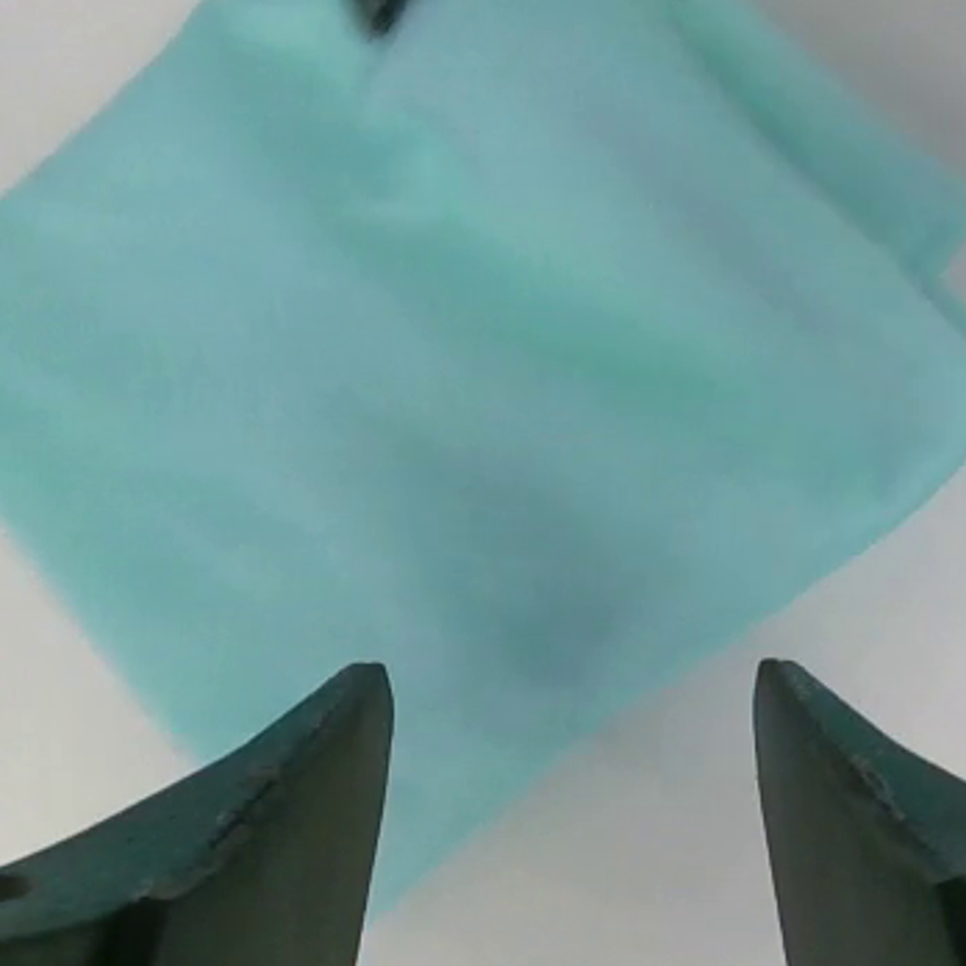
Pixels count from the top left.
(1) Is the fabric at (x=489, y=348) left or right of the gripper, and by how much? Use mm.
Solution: Should be 19 millimetres to the left.
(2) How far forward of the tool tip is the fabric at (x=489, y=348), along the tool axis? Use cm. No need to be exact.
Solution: I'd say 12 centimetres.
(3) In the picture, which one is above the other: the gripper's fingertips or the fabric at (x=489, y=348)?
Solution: The fabric at (x=489, y=348) appears above the gripper's fingertips in the picture.
